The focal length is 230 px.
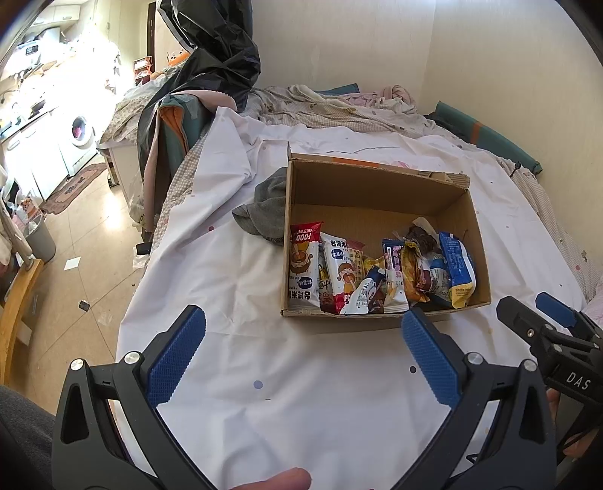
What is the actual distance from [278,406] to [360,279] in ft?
0.608

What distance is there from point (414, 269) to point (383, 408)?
184mm

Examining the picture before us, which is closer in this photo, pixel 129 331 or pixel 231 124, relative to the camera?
pixel 129 331

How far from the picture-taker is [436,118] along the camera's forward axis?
4.072 ft

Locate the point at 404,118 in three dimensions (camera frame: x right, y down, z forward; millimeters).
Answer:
(505, -611, 960)

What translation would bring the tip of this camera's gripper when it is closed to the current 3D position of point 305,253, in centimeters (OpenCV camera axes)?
(0.3, -2.1, 13.2)

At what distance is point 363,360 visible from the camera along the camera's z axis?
0.837 ft

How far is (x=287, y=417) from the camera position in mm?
199

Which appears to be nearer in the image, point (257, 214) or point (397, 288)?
point (397, 288)

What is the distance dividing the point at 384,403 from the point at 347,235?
248mm

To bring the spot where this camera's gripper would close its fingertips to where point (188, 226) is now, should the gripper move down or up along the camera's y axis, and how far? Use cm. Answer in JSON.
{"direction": "up", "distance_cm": 6.1}

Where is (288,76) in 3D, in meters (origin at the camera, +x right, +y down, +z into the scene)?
(-0.101, -1.193, 1.365)

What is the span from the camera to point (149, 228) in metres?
0.525

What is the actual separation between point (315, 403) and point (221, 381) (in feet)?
0.360

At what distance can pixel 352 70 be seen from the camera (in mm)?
1368

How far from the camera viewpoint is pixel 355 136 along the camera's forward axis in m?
0.814

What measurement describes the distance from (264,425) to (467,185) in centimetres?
43.6

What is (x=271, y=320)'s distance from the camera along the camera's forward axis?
286 mm

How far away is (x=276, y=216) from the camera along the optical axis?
38.4cm

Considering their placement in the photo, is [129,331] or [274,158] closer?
[129,331]

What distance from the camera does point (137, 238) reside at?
98.7 cm

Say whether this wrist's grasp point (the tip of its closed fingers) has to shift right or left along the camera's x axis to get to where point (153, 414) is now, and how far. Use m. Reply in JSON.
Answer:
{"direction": "left", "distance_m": 0.041}

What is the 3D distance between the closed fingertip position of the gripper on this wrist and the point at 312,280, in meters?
0.123

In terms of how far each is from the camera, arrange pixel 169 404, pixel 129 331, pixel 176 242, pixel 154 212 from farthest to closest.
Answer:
pixel 154 212, pixel 176 242, pixel 129 331, pixel 169 404

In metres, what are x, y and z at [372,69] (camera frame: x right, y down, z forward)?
(0.535, -1.319, 1.355)

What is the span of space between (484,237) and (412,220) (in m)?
0.246

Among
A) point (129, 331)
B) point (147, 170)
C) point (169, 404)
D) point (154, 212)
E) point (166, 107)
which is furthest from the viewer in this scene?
point (154, 212)
